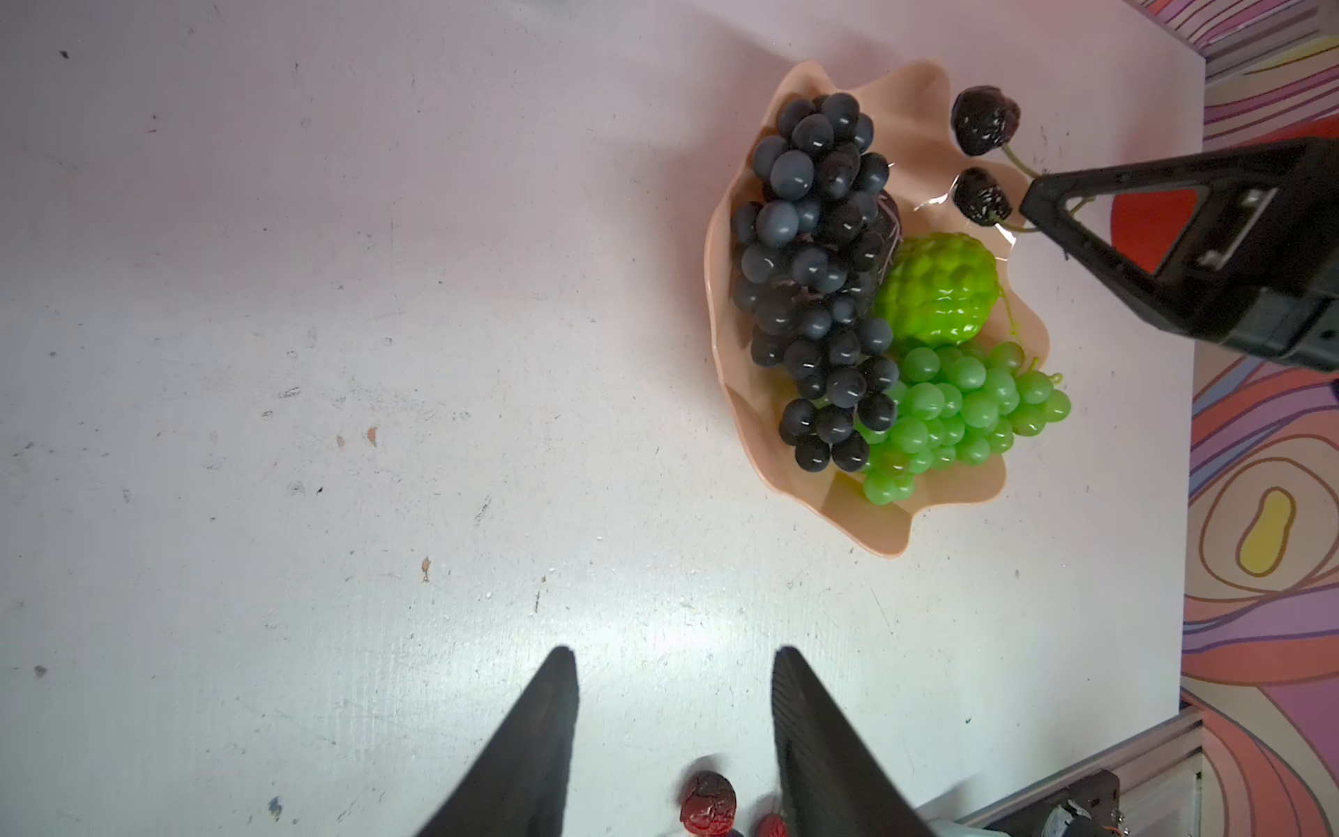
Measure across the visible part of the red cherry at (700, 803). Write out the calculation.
Physical size: about 3.3 cm
Opposite edges: (680, 803), (736, 803)
Size in the image = 736 - 680 = 56 px
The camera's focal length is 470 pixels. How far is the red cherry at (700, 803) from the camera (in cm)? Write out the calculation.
Depth = focal length * physical size / size in the image = 470 * 3.3 / 56 = 27.7 cm
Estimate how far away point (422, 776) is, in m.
0.226
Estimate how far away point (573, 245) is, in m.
0.248
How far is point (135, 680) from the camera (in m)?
0.184
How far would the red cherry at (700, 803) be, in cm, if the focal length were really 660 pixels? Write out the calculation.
Depth = focal length * physical size / size in the image = 660 * 3.3 / 56 = 38.9 cm
